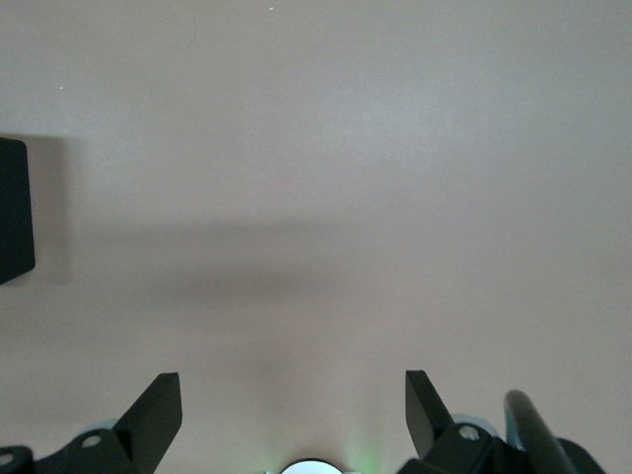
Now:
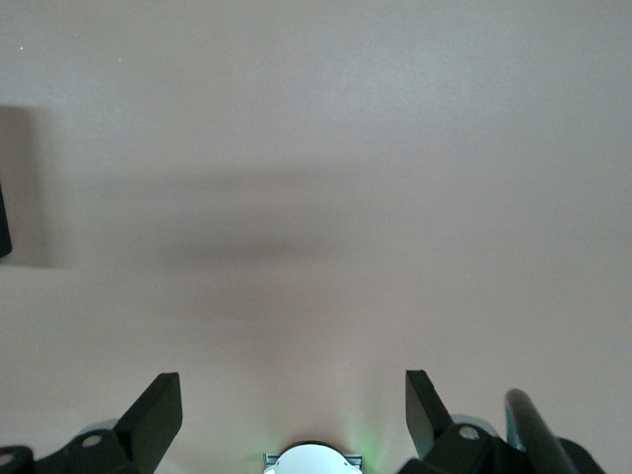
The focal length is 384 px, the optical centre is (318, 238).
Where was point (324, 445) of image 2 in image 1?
[323, 462]
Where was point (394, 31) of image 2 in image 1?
[385, 73]
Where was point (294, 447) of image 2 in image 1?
[294, 464]
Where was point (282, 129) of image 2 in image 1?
[287, 157]
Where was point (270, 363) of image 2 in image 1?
[272, 378]
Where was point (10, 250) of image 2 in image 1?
[34, 265]
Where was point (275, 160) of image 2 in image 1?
[280, 184]
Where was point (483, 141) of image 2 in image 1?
[466, 168]
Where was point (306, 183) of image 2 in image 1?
[308, 205]
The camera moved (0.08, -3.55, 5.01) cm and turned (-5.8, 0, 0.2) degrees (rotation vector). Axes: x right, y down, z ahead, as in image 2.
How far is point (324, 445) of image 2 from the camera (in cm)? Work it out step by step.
In image 1: (323, 462)
Lens distortion: small
Corrected for the turn = (323, 462) rotated by (5.8, 0, -0.2) degrees = (323, 413)
Parallax in y = 413 - 445 = -32 px
Pixels from centre = 413 - 238 = 175 px
Depth = (focal length * move down - pixels from centre * move ahead) / parallax = (384 * (-3.55) - 175 * 5.01) / (-32) = (-1363.2 - 876.75) / (-32) = -2239.95 / (-32) = 70.0 cm
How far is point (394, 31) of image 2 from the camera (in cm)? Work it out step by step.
In image 1: (385, 73)
Lens distortion: small
Corrected for the turn = (385, 73) rotated by (5.8, 0, -0.2) degrees = (388, 24)
Parallax in y = 24 - 31 = -7 px, too small to triangulate
Depth ≈ 50.0 cm
